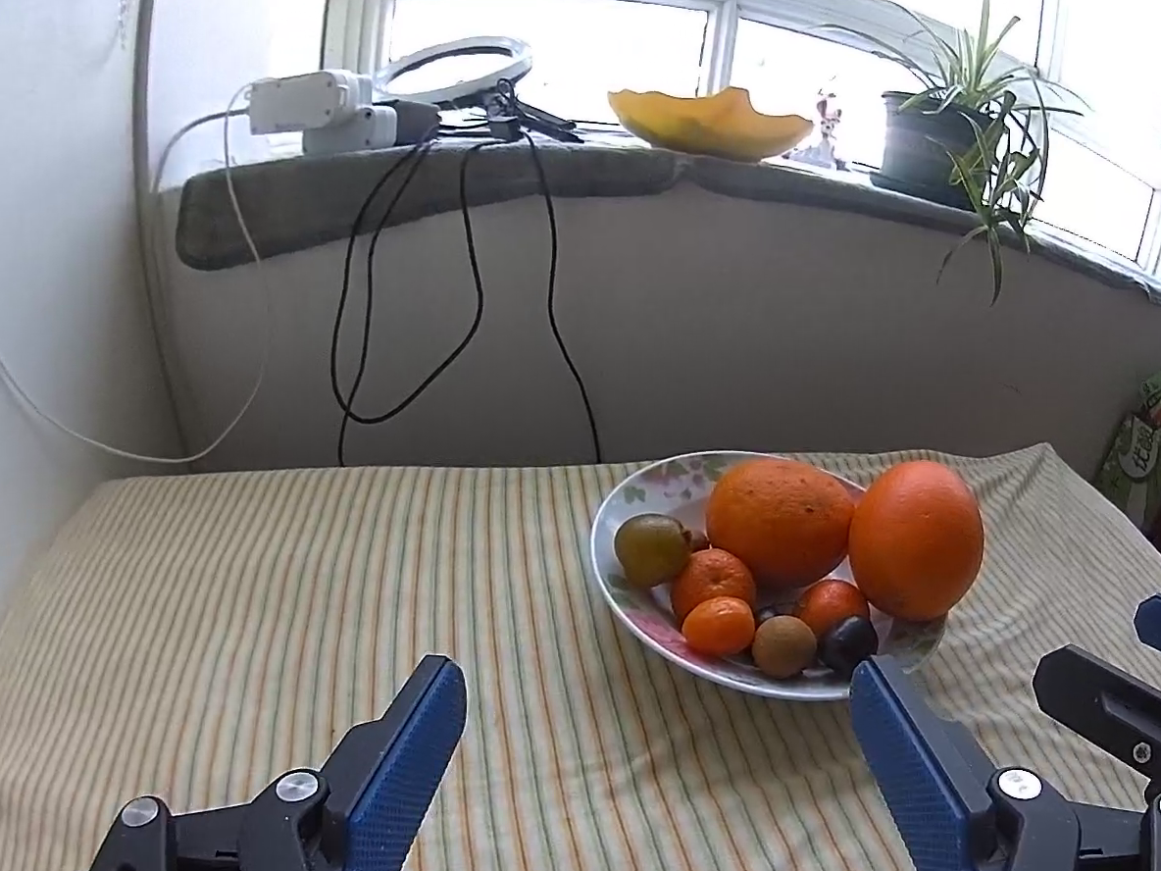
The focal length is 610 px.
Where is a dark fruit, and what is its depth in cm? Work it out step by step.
Pixel: (846, 644)
Edges: (824, 665), (871, 624)
Size in the image = √((871 − 824)² + (665 − 624)²) = 62 px
Real size ≈ 2.5 cm
Distance = focal length × real size / size in the image = 610 × 2.5 / 62 = 24.6 cm
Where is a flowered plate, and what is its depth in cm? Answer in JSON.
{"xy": [678, 485], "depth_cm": 33.7}
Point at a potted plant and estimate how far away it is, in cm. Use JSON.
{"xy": [972, 139], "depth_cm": 42.6}
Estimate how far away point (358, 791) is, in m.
0.070
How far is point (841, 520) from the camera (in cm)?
27.5
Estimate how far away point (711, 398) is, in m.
0.550
